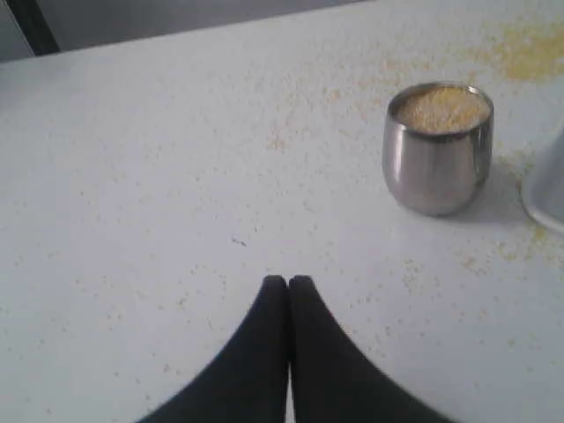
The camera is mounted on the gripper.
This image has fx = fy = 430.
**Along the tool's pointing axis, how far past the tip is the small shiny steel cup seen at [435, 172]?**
Approx. 6.8 in.

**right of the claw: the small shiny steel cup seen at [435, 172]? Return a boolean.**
True

